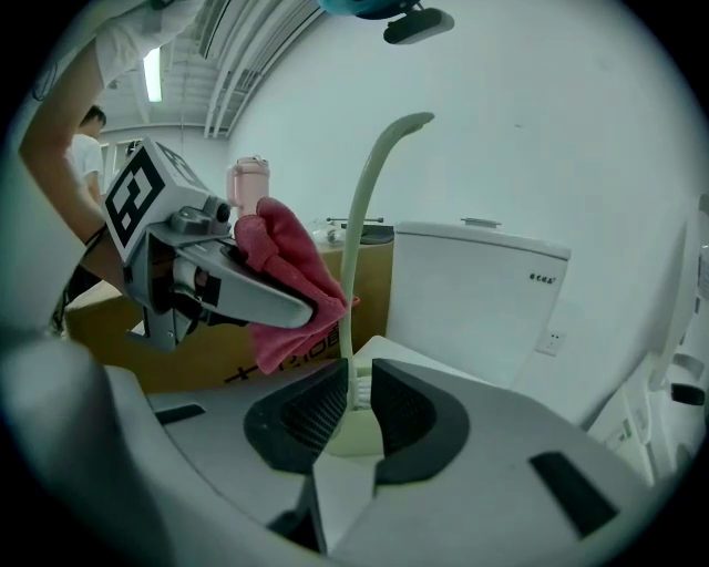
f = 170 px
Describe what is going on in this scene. Two grippers are working in front of a white toilet tank in a white-walled room, one gripping a pale green brush and the other a pink cloth held against its handle. A cardboard box with a pink container behind it stands to the left. A person in a white shirt is visible in the background.
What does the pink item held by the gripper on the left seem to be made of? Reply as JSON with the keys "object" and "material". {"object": "pink item", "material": "fabric"}
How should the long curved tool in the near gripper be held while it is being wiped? Keep a firm grip near its base so that it doesn't twist or tip as the handle is wiped.
70 cm — is the cistern at <478, 298> closer than that to the camera? (yes/no) yes
